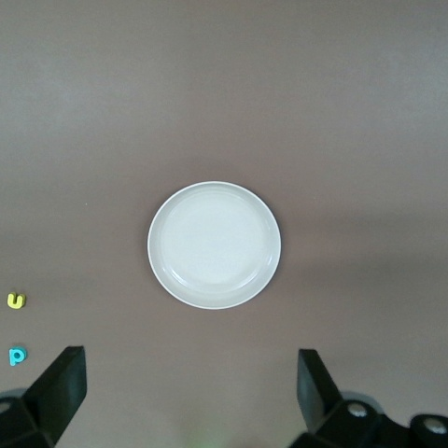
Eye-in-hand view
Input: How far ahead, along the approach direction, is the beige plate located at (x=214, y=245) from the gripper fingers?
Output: 397 mm
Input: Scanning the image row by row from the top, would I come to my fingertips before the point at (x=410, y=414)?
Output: yes
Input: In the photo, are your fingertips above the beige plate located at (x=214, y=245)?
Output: no
